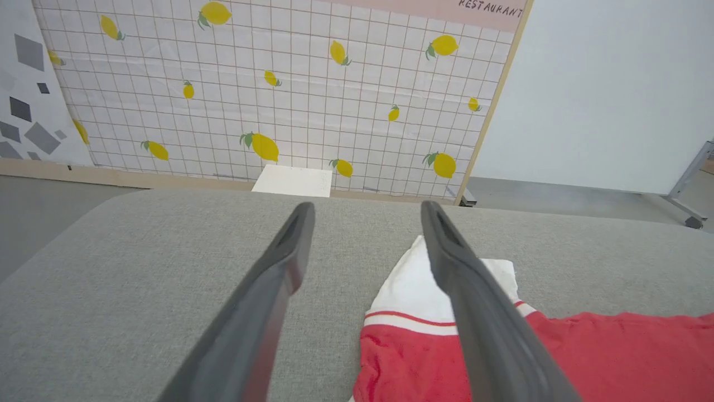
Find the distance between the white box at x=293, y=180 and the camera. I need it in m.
approx. 0.843 m
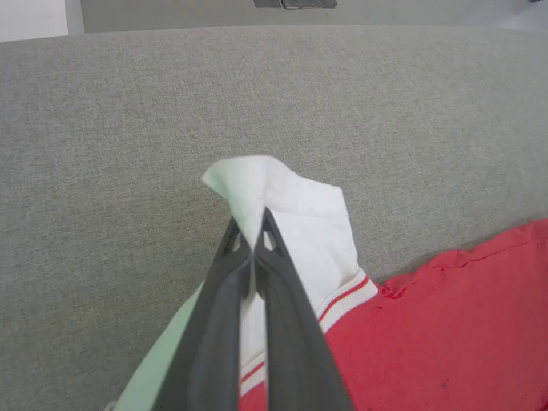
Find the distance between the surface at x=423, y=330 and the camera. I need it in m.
approx. 0.214 m
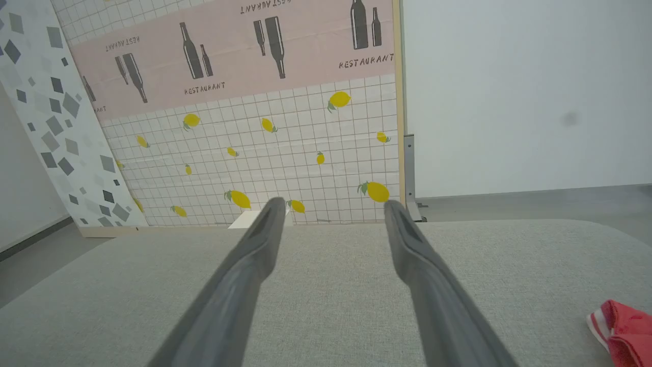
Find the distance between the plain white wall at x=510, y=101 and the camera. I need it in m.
approx. 0.932 m
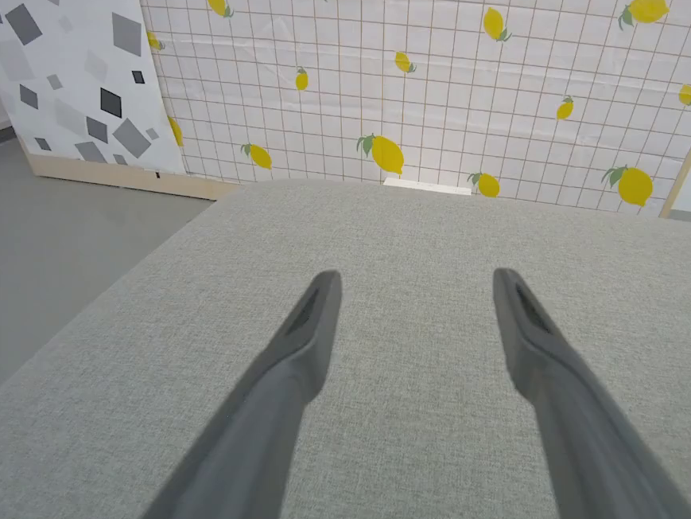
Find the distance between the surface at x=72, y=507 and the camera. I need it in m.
approx. 0.196 m
